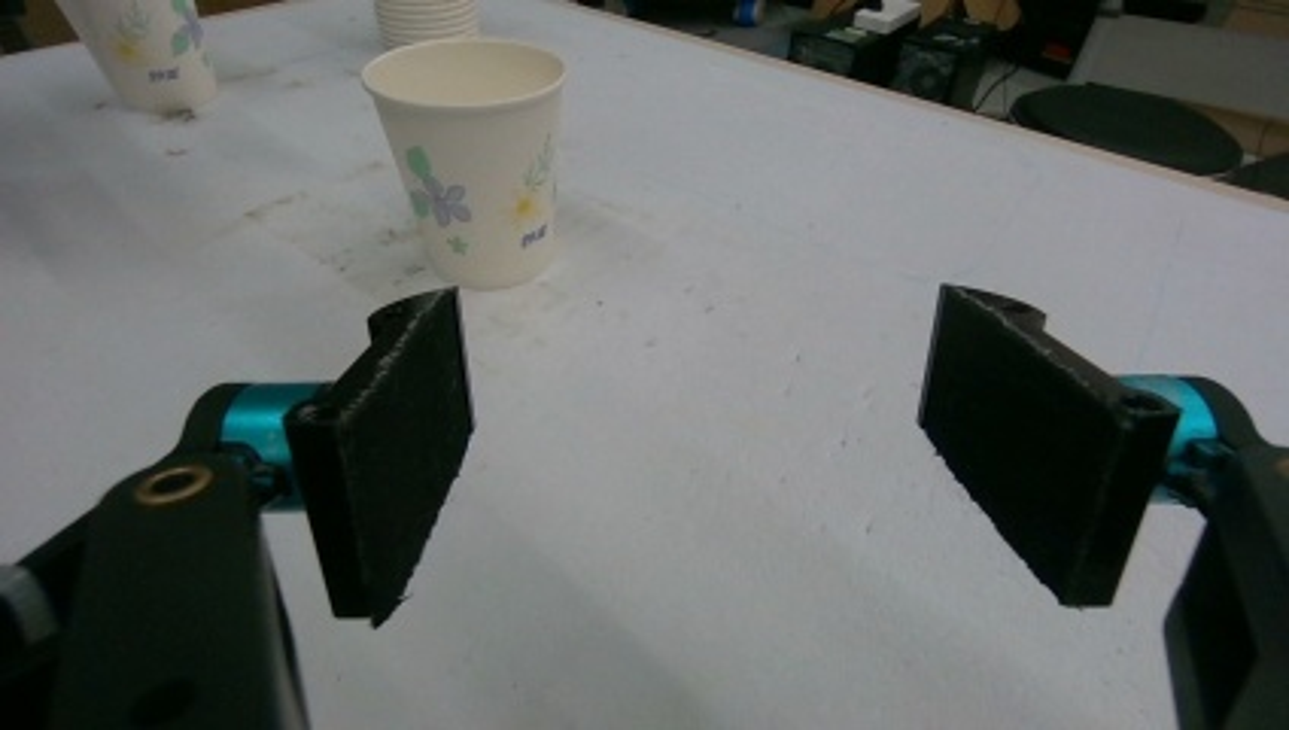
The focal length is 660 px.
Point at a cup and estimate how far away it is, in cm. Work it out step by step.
Pixel: (484, 235)
Edges: (463, 41), (463, 284)
Size in the image = 284 - 41 = 243 px
Physical size ≈ 9.8 cm
Depth = focal length * physical size / size in the image = 660 * 9.8 / 243 = 26.6 cm
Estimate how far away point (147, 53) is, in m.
0.372
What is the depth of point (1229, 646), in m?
0.061
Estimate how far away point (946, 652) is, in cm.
16.9
